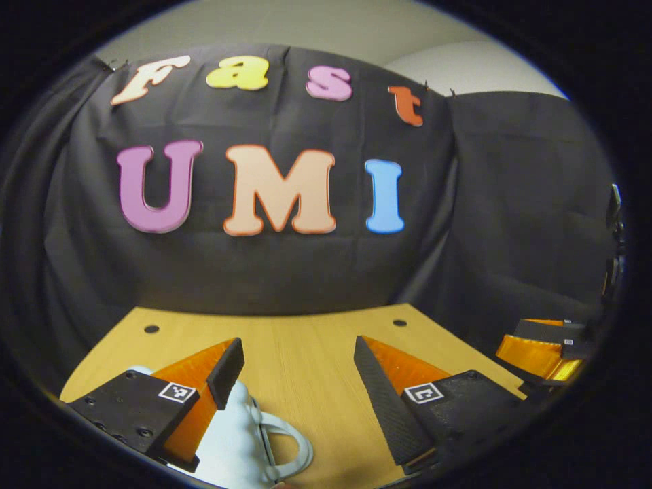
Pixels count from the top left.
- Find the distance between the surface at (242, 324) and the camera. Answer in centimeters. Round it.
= 59
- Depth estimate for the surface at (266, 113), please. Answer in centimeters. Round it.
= 54
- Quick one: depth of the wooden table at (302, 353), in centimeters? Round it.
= 49
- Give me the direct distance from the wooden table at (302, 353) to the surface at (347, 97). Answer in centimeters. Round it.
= 95
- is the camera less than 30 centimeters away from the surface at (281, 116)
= No
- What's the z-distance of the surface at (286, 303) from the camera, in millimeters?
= 704
